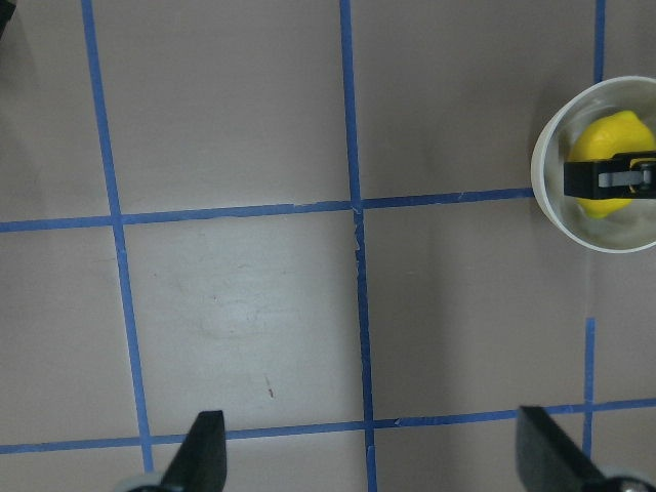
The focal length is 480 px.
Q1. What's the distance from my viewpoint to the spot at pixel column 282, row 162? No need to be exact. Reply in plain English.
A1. That's 464 mm.

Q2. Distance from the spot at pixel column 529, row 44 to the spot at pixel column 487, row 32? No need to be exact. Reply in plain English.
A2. It's about 42 mm.

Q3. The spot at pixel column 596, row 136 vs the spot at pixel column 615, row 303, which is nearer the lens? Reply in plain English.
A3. The spot at pixel column 596, row 136 is nearer the lens.

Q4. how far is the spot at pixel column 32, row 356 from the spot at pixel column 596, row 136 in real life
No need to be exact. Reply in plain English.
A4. That's roughly 583 mm.

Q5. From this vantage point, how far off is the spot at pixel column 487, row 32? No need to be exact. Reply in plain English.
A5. Its depth is about 449 mm.

